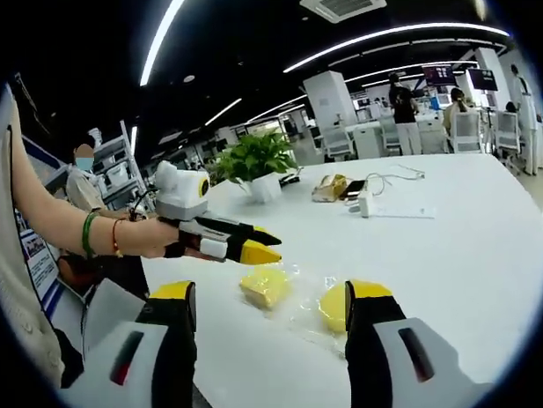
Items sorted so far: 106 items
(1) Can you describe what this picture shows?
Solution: A wide-angle view of an office shows gripper jaws with yellow tips over a white table, with an arm holding another gripper at the left and people and desks in the background.
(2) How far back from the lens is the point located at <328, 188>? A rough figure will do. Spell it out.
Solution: six hundred forty-one millimetres
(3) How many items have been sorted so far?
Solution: 106 items
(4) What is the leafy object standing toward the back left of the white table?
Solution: It is a green plant in a white pot.
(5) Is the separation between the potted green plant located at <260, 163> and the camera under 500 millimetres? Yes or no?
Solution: no
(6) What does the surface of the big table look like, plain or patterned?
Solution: Plain, smooth white
